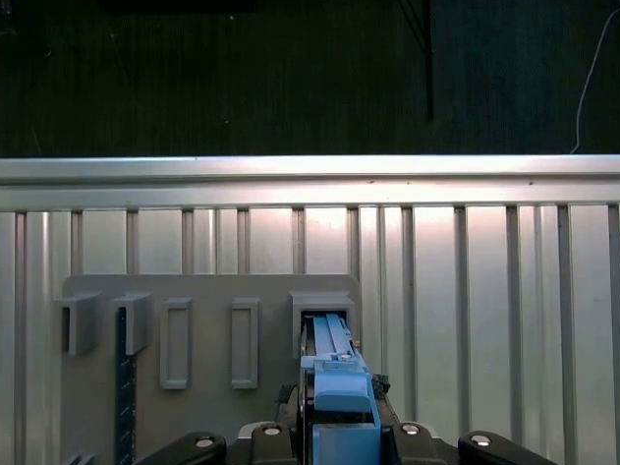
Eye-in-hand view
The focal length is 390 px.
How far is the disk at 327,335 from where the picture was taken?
In camera coordinates, the disk at 327,335 has a depth of 19.2 cm.
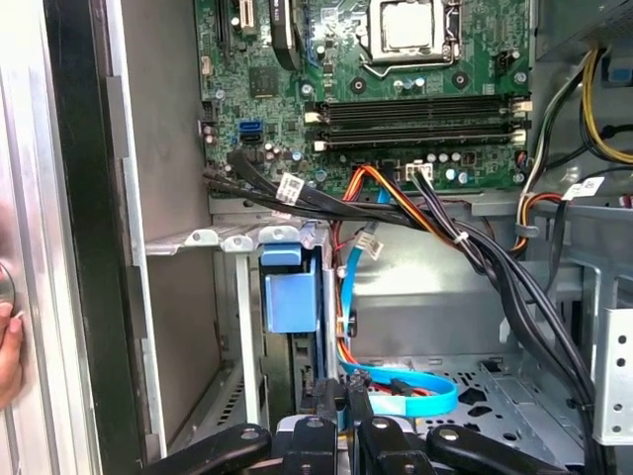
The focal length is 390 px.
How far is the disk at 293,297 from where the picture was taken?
In camera coordinates, the disk at 293,297 has a depth of 17.3 cm.
